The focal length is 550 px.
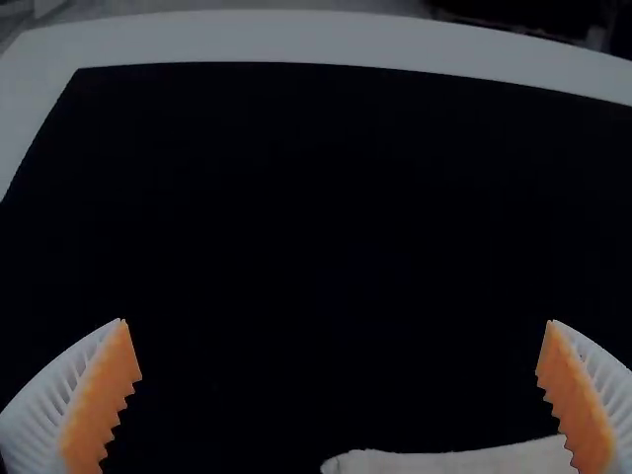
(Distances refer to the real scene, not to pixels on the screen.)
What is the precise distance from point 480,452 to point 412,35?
0.712 m

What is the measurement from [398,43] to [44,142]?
1.809 feet

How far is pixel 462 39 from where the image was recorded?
2.847 ft

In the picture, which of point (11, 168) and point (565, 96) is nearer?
point (11, 168)

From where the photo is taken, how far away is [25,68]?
2.222 feet

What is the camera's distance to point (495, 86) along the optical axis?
0.729m

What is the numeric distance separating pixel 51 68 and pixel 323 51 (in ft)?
1.395

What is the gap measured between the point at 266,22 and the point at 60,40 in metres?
0.369

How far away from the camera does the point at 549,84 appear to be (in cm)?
78.7

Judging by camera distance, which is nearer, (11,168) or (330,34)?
(11,168)

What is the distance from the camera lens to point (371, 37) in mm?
818

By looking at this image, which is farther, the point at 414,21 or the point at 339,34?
the point at 414,21

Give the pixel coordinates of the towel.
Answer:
[455, 461]

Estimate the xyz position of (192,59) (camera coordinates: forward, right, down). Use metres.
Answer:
(0.700, -0.215, -0.263)

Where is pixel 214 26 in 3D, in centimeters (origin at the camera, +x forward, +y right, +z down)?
(79.7, -21.1, -35.9)

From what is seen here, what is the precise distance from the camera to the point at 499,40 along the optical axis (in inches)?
35.43

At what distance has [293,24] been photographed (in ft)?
2.712

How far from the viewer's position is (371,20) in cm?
87.6
